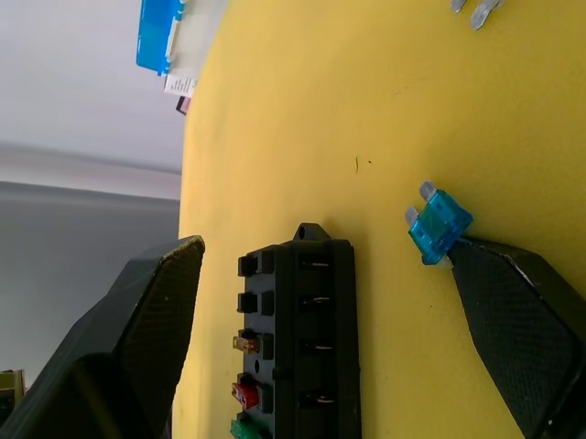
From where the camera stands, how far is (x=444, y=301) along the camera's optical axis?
10.0 centimetres

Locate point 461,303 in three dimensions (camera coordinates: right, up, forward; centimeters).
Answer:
(4.5, -2.3, 9.5)

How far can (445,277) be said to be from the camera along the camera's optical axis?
100 millimetres

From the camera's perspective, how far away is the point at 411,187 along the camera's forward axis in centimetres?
11.6

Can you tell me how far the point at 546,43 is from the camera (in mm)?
83

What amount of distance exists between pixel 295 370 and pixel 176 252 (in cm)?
7.1

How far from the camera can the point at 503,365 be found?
0.244 feet

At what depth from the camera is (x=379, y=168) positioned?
0.13 meters

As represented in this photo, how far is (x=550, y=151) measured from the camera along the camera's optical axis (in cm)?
8.0

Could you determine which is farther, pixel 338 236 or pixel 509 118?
pixel 338 236

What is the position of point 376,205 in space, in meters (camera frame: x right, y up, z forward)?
(0.031, 0.004, 0.133)

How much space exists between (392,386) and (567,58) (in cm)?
10.2

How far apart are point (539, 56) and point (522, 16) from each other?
0.01m

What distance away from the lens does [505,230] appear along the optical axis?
87mm

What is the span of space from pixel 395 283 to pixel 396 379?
0.03m

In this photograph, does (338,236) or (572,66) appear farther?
(338,236)

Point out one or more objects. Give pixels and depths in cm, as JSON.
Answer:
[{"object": "teal fuse", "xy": [439, 228], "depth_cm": 9.5}]

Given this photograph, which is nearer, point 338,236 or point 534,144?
point 534,144
